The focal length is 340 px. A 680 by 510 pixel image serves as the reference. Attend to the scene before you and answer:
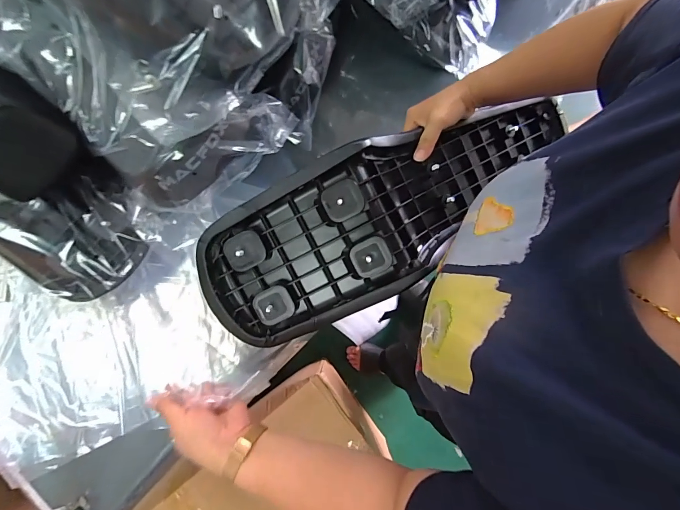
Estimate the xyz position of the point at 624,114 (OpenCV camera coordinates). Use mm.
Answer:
(198, -98, 239)

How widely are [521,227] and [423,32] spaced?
45.9 centimetres

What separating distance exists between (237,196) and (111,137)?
199 millimetres

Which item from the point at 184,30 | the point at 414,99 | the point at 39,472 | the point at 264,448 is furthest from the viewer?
the point at 414,99

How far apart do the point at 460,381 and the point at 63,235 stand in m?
0.56

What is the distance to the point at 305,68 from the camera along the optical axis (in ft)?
1.63

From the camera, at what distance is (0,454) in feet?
1.60

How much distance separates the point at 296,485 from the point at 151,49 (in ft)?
1.69

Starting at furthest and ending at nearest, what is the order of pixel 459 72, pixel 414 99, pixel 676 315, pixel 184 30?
pixel 414 99 > pixel 459 72 > pixel 184 30 > pixel 676 315

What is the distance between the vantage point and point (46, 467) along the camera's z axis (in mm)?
483

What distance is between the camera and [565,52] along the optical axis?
404mm

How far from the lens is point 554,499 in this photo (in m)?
0.17

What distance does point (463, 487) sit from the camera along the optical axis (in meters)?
0.28

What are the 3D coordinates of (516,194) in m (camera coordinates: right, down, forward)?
(0.148, -0.051, 0.289)

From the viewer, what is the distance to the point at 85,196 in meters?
0.48

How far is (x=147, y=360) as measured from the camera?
0.54 m

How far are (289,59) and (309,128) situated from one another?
101 millimetres

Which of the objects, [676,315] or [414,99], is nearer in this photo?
[676,315]

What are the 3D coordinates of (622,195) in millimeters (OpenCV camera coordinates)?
(179, -38, 217)

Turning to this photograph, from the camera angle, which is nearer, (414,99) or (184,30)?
(184,30)

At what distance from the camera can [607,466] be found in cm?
15.7

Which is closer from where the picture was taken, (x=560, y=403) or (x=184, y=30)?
(x=560, y=403)

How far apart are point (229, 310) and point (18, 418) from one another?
365 mm
